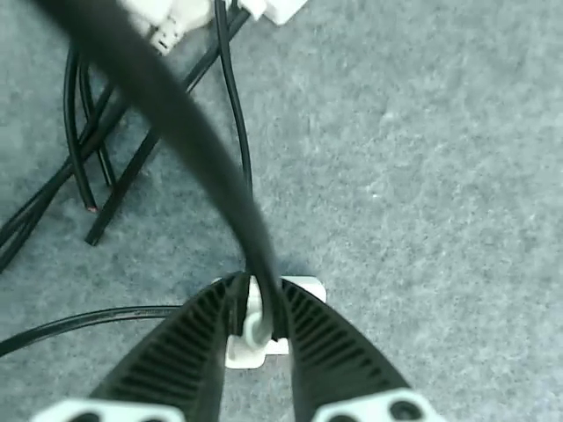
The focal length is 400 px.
Question: How far is pixel (x=530, y=226) from pixel (x=33, y=370)?
Options: 23.5 cm | 12.4 cm
Answer: 23.5 cm

Question: please estimate depth for pixel (x=363, y=120)
Options: 37.0 cm | 73.7 cm | 18.6 cm | 9.3 cm
Answer: 18.6 cm

Question: How far back from the lens is pixel (x=389, y=269)?
Options: 12.8 cm | 9.0 cm | 25.8 cm | 18.1 cm
Answer: 18.1 cm

Question: Depth of pixel (x=273, y=149) from the viewer?
Options: 35.8 cm | 18.5 cm | 69.5 cm
Answer: 18.5 cm

Question: Is pixel (x=513, y=47) less than 10 cm from the camera?
Options: No | Yes
Answer: No

